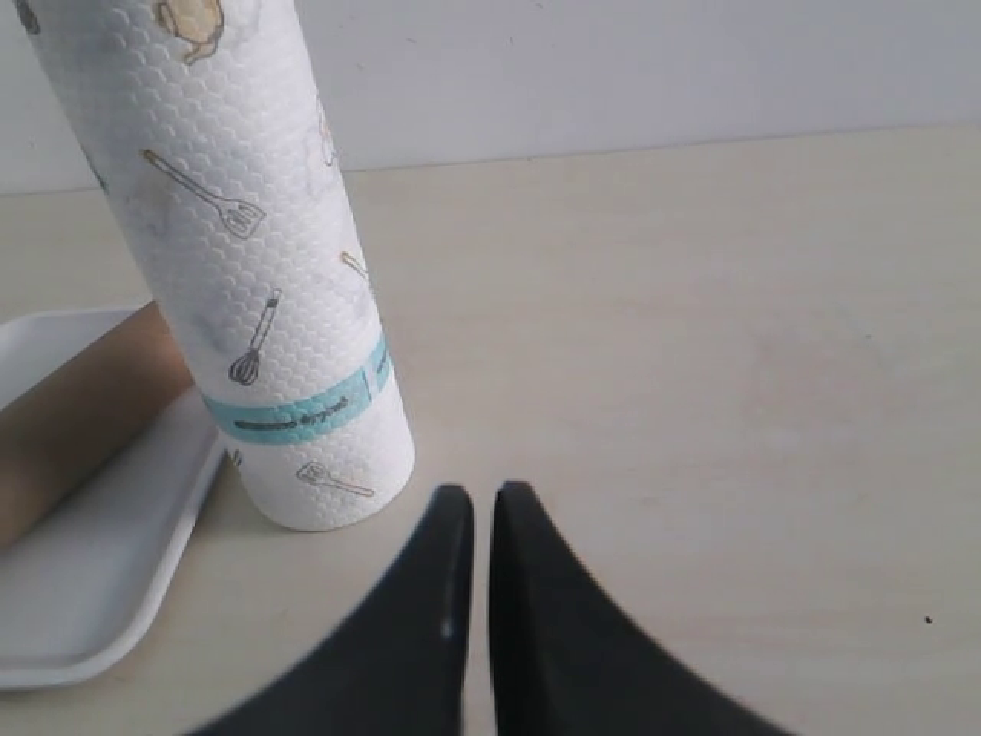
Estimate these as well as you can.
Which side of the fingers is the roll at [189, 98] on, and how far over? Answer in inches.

left 3.4

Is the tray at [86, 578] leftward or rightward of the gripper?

left

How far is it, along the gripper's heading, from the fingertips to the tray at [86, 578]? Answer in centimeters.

17.8

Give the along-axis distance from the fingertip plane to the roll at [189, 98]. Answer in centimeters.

13.6

